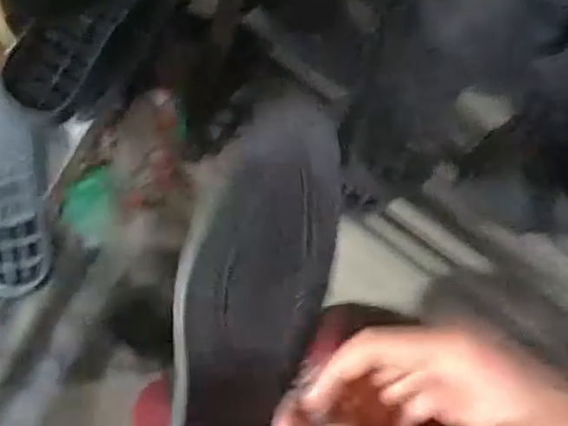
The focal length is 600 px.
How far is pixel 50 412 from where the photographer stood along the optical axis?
5.181ft

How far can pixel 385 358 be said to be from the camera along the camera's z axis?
0.344 meters

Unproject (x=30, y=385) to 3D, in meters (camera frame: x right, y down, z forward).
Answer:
(-0.661, 0.445, 1.541)

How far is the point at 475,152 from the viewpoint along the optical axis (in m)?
0.642

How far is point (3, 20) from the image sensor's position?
1.852ft

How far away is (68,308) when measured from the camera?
1.543 metres

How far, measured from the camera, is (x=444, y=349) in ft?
1.091

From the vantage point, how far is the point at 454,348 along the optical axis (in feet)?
1.083

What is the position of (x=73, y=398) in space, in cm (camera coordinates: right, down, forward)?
(-56.7, 49.0, 160.1)

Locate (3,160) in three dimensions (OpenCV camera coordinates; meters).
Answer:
(-0.334, -0.062, 0.677)

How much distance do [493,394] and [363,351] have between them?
0.212ft

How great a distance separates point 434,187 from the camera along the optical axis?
65.7cm

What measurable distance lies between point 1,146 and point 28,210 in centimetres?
8.5

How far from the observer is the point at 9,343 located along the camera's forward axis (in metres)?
1.482
